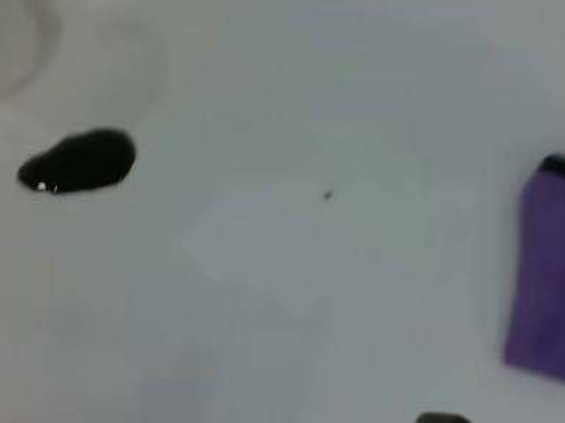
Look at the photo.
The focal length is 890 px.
Can you tell how far the surface at (x=333, y=222) is from the camera (centimeters)?
48.9
Of the surface at (x=505, y=308) and the stain seen at (x=76, y=162), which is a longer way from the camera?
stain seen at (x=76, y=162)
Tell me the distance between the camera and the surface at (x=145, y=326). [centimeters]
48.7
